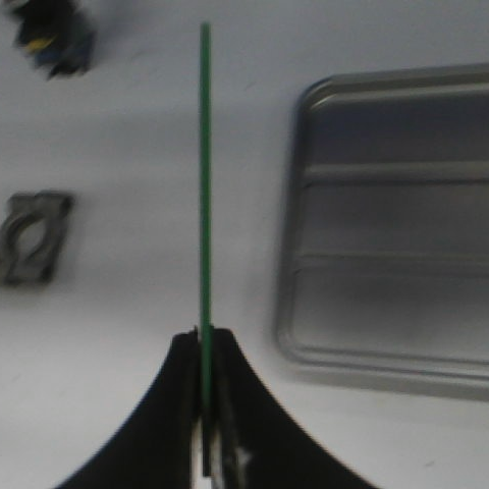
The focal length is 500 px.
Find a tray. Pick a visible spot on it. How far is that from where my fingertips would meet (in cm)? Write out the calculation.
Where the fingertips would meet: pixel (207, 370), depth ~ 11.7 cm
Tray: pixel (412, 225), depth ~ 24.1 cm
Ahead = object depth - fingertip depth = 24.1 - 11.7 = 12.4 cm
Right of the fingertips ~ 10.1 cm
Down from the fingertips ~ -3.5 cm
Distance = sqrt(ahead**2 + right**2 + down**2) = sqrt(12.4**2 + 10.1**2 + (-3.5)**2) = 16.4 cm
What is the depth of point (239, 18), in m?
0.316
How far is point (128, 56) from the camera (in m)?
0.335
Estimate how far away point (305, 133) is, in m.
0.273
